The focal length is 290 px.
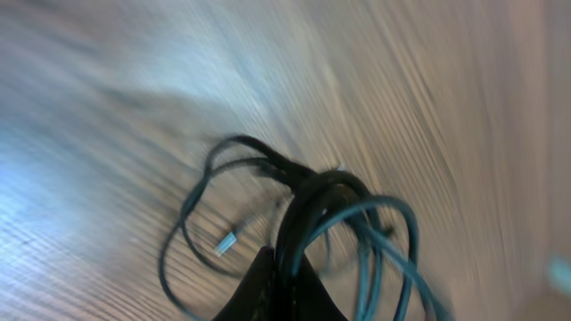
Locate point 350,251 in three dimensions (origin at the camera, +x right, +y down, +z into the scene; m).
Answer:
(0.085, 0.120, 0.387)

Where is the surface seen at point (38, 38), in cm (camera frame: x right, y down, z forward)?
(-16.1, -7.9, 18.7)

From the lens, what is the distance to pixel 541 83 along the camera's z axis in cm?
48.4

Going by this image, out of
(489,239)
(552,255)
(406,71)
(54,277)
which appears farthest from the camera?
(552,255)

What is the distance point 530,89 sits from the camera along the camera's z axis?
47.5 centimetres

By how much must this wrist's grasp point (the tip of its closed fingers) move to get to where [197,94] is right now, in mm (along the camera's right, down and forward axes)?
(-73, -89, 146)

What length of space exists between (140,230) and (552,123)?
2.319 ft

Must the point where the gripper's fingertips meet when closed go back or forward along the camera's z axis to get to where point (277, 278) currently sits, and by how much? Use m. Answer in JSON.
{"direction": "back", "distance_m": 0.022}

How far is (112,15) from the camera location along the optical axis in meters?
0.201

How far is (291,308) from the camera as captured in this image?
0.067 m

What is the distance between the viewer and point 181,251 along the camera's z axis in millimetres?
276

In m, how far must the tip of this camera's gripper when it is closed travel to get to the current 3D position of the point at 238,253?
0.226

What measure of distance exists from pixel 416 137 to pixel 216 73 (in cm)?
27.1

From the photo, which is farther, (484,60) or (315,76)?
(484,60)

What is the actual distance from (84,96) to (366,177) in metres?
0.297

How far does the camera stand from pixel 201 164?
0.260 meters

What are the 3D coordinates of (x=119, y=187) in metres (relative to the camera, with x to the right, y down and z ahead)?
(-0.136, 0.022, 0.235)

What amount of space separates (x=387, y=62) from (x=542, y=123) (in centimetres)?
41.5

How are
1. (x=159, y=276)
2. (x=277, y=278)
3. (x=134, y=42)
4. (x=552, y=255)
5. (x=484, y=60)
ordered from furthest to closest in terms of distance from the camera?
(x=552, y=255)
(x=484, y=60)
(x=159, y=276)
(x=134, y=42)
(x=277, y=278)

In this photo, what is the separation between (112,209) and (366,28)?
293 mm

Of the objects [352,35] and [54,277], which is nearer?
[54,277]

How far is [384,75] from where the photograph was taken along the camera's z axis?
1.069ft

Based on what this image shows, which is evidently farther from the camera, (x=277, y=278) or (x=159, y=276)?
(x=159, y=276)

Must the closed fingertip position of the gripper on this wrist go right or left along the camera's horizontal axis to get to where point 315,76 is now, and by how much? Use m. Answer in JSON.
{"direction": "right", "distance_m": 0.030}

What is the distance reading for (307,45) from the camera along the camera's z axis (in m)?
0.273

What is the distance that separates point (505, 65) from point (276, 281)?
1.670 feet

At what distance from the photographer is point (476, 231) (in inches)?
20.97
